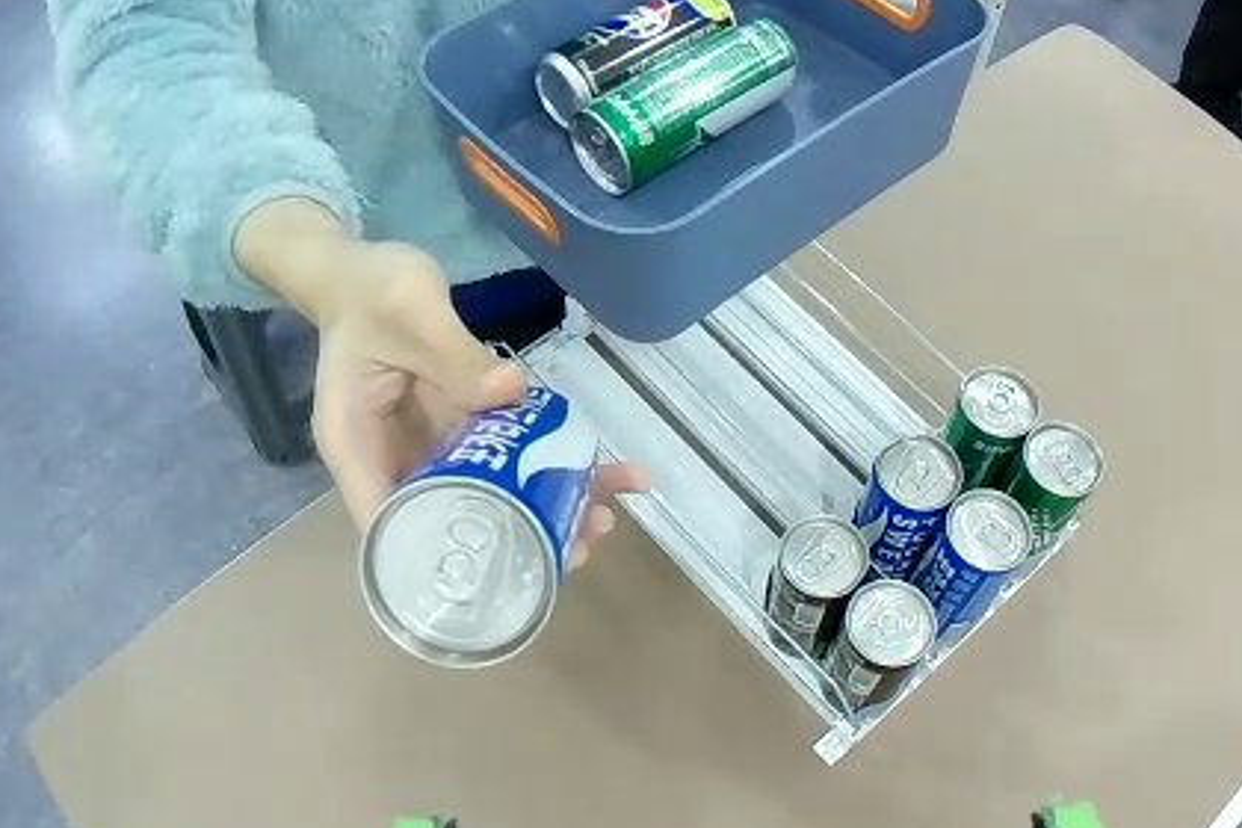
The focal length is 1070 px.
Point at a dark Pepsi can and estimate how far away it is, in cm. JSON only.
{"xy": [986, 542], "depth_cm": 59.4}
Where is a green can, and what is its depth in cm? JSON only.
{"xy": [998, 409], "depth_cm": 63.6}
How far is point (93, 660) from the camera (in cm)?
150.5
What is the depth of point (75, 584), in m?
1.560
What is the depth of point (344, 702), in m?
0.662
